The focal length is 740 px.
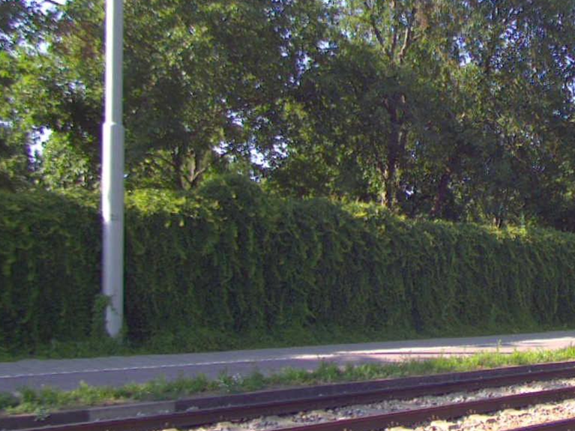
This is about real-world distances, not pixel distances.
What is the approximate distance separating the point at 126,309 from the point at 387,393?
20.5ft

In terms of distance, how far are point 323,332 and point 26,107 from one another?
11535mm

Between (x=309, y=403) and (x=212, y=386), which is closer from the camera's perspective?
(x=309, y=403)

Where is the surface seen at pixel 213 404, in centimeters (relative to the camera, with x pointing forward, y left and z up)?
(937, 90, -226)

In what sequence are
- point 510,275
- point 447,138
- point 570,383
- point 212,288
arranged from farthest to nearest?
point 447,138 → point 510,275 → point 212,288 → point 570,383

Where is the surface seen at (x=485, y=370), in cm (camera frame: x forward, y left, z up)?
(1206, -332, -250)

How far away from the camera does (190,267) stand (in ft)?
49.3

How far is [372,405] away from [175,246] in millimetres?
6528

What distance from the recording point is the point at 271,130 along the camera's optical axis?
27313 mm

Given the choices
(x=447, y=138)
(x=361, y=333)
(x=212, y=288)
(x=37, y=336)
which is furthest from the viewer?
(x=447, y=138)

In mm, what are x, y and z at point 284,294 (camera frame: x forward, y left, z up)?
(16101, 45, -1644)

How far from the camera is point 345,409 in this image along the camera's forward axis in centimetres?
913

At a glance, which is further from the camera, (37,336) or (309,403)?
(37,336)

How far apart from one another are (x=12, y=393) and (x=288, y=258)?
26.5 ft

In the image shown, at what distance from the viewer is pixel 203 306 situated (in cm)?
1508

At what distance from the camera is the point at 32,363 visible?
1221 cm

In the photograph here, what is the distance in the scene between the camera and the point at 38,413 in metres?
8.28

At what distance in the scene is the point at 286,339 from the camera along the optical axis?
1544 cm

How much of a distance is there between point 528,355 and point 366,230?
533cm

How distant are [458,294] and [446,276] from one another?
29.7 inches

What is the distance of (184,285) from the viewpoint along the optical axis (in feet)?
48.9

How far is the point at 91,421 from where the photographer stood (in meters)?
8.51

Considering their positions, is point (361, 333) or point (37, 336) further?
point (361, 333)
